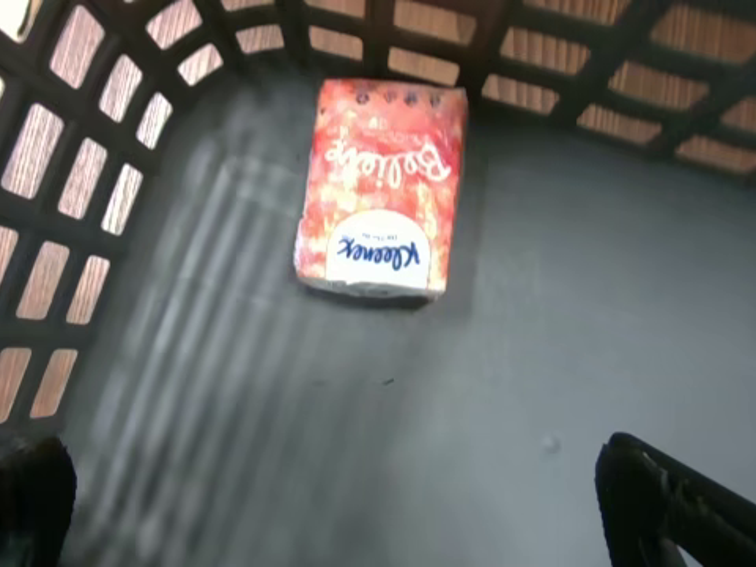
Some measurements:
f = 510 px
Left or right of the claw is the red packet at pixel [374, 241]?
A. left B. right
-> B
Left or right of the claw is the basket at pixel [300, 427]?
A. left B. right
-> A
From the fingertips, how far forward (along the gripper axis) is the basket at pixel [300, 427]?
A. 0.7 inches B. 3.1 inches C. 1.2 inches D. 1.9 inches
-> B
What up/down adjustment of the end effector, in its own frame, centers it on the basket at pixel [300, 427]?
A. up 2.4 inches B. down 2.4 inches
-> B
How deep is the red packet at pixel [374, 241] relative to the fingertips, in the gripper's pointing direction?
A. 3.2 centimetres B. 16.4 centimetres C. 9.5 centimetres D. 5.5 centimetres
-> C
